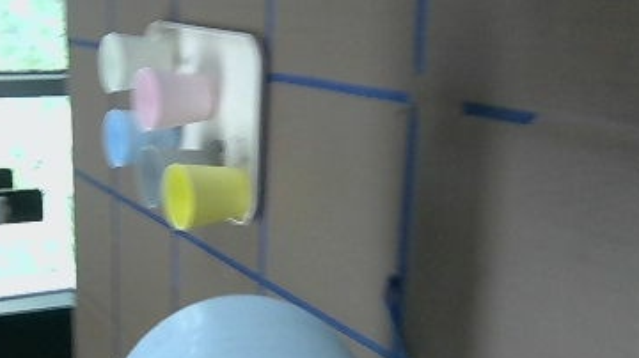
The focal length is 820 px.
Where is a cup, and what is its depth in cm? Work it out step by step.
Pixel: (123, 52)
Endpoints: (98, 63), (174, 63)
Span in pixels = 174 - 98 = 76 px
Real span: about 10.3 cm
Depth = focal length * real span / span in pixels = 820 * 10.3 / 76 = 111.1 cm
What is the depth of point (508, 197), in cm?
61.5
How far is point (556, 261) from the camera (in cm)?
58.3
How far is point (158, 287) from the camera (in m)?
1.246
